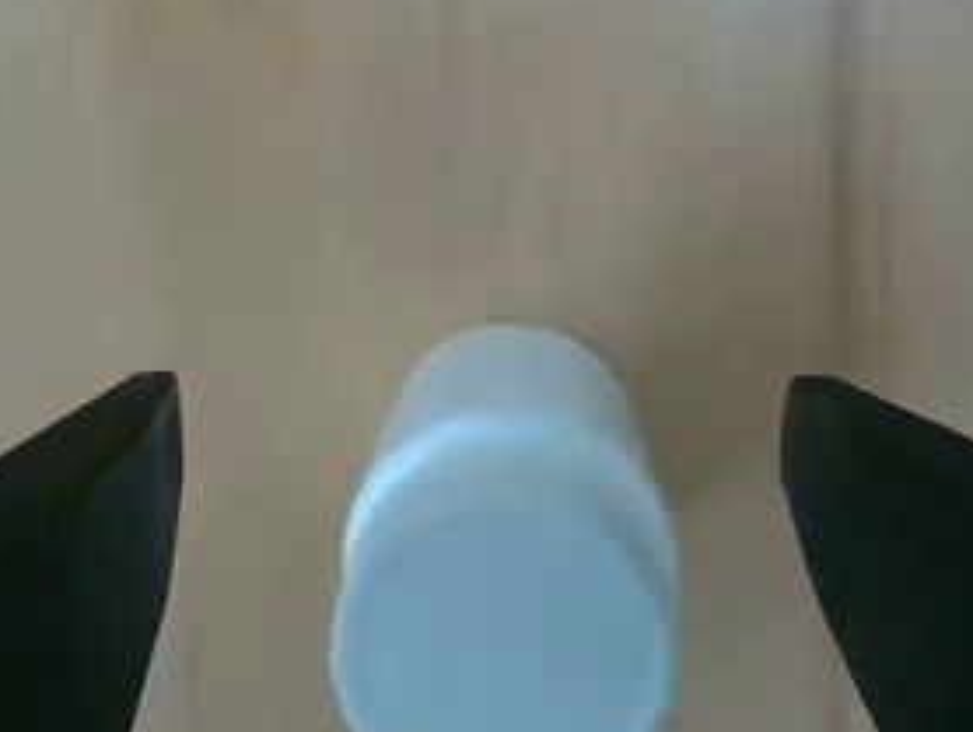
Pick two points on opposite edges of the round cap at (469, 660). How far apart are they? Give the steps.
Real size: about 3.4 cm
Opposite edges: (334, 660), (673, 660)
Apparent size = 673 - 334 = 339 px
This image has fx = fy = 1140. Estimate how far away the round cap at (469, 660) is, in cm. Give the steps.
Distance = focal length * real size / apparent size = 1140 * 3.4 / 339 = 11.4 cm
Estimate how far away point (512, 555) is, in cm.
11.2
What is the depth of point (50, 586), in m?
0.07
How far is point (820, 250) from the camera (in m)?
0.17
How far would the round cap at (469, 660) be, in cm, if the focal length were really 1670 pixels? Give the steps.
Distance = focal length * real size / apparent size = 1670 * 3.4 / 339 = 16.7 cm
